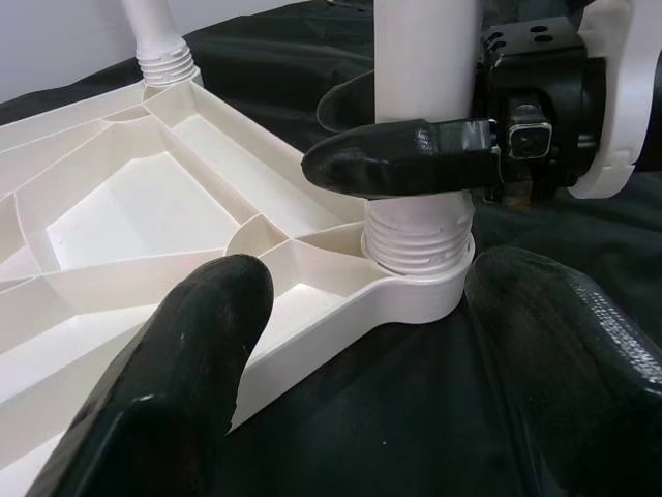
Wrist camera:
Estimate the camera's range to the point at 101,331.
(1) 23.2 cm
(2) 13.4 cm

(1)

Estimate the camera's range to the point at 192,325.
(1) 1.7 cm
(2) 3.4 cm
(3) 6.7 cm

(3)

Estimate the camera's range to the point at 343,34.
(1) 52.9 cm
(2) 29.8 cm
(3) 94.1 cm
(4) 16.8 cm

(1)

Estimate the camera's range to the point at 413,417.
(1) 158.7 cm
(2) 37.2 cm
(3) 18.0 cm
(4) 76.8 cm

(3)

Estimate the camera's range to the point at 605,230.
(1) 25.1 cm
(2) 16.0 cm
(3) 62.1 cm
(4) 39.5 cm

(1)

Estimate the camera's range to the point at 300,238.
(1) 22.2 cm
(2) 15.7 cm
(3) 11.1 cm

(1)

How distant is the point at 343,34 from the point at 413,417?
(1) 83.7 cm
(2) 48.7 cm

(2)

